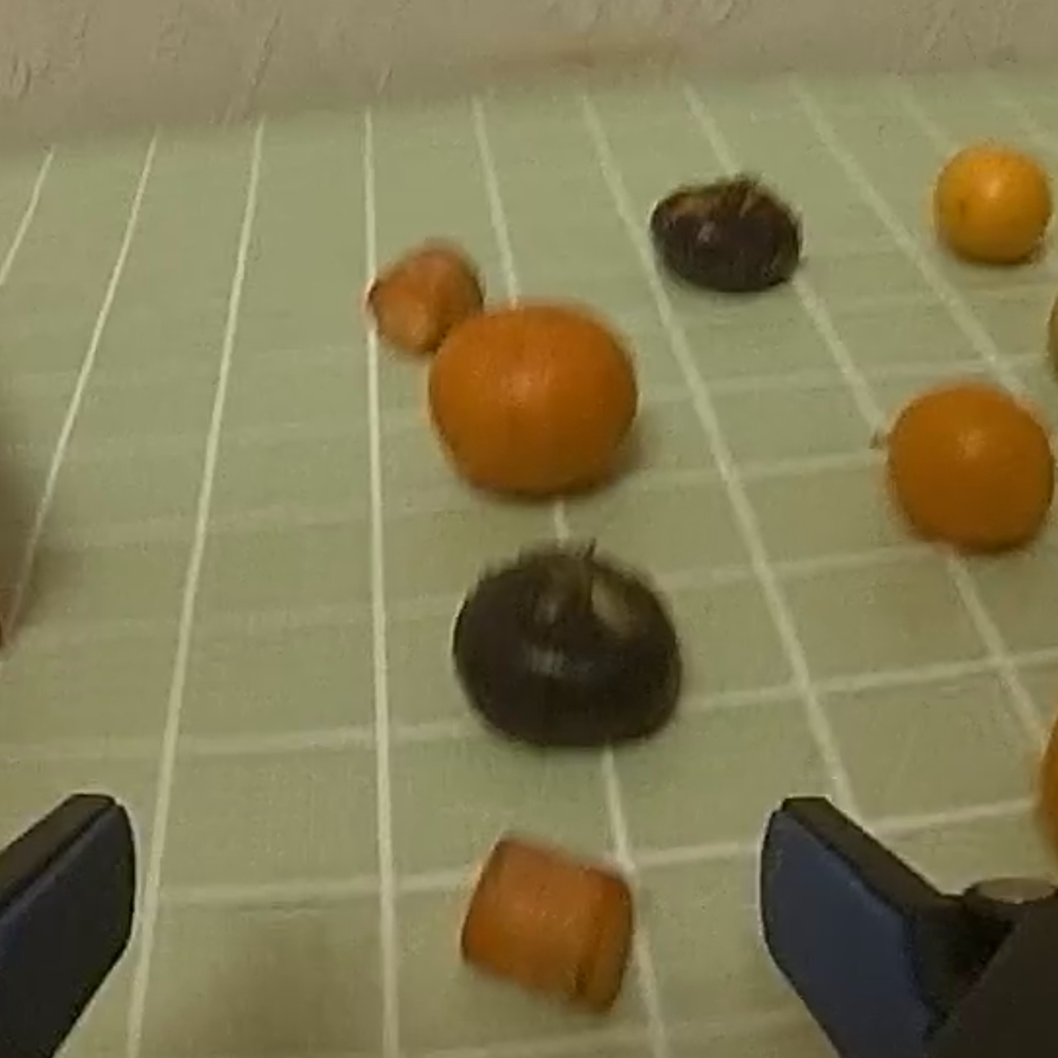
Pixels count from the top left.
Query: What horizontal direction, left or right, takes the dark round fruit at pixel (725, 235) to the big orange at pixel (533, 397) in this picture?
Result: left
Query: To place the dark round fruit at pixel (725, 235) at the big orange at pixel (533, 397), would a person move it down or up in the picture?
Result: down
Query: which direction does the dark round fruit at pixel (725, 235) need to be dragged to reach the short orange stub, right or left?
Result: left
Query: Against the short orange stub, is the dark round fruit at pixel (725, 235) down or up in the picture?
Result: up
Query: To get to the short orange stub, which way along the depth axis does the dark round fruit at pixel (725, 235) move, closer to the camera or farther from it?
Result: closer
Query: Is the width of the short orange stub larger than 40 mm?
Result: no
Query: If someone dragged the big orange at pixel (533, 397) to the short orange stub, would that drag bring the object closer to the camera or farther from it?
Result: closer
